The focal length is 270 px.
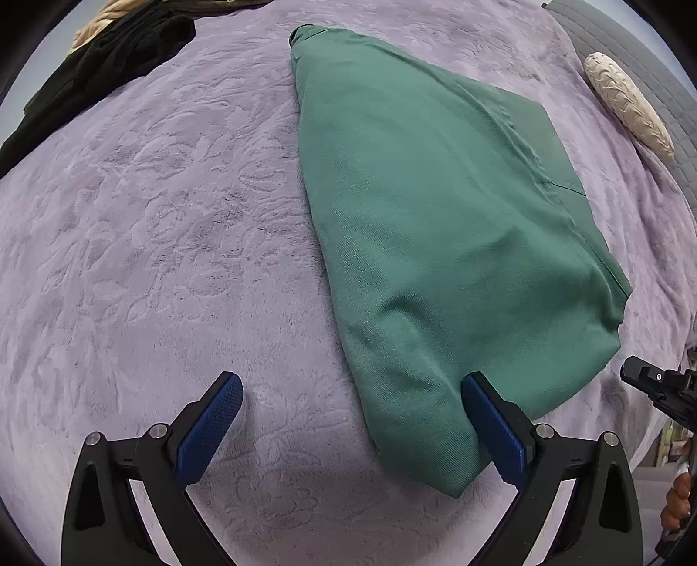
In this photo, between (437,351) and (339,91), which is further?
(339,91)

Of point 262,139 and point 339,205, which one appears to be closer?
point 339,205

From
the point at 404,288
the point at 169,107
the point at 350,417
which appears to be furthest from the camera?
the point at 169,107

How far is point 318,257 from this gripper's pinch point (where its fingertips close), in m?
0.064

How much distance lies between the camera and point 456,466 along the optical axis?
8.4cm

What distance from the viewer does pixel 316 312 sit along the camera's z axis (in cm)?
14.0

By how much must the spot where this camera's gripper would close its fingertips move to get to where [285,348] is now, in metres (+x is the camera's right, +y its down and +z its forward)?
(-0.033, -0.009, 0.001)

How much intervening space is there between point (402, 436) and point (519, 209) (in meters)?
0.145

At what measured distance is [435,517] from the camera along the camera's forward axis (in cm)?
11.2

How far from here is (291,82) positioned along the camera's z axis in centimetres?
19.3

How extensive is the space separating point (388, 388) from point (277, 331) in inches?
2.57

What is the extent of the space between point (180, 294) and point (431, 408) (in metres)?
0.134

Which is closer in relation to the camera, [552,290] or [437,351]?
[437,351]

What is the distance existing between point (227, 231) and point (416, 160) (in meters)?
0.113

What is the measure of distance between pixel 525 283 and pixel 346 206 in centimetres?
10.1

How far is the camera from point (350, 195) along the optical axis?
0.387ft

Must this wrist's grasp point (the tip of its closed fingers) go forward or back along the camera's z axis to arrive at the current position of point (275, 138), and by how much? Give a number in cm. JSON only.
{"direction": "forward", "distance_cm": 4.3}

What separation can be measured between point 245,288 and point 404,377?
94mm

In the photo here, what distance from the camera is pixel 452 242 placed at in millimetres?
112

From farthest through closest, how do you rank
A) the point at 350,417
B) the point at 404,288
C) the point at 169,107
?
the point at 169,107
the point at 350,417
the point at 404,288

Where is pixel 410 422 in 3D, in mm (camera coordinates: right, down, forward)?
(22, 47, 92)

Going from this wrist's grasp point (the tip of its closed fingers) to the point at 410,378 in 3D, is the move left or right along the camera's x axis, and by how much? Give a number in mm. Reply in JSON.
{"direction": "right", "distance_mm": 23}

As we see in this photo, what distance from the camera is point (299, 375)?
0.423ft

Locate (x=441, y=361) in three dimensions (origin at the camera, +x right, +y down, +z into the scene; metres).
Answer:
(0.037, 0.026, 0.104)

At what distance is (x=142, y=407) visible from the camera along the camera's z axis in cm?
10.5

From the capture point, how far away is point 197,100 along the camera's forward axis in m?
0.170

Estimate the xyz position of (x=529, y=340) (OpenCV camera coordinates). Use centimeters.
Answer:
(9.9, 2.4, 12.4)
